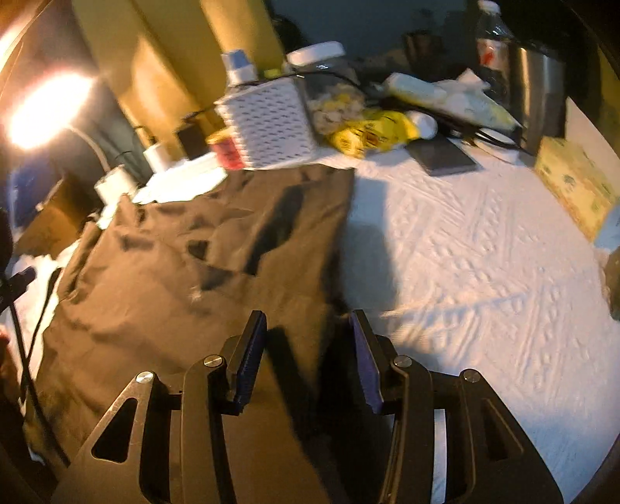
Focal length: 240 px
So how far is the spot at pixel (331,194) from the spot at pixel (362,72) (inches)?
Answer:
17.6 in
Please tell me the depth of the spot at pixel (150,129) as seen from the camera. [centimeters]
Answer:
34.0 cm
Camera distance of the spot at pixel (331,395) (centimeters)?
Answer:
10.7 cm
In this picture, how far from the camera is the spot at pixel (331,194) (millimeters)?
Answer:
199 mm
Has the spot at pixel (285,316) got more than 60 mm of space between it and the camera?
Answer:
yes
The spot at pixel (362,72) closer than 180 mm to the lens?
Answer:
no
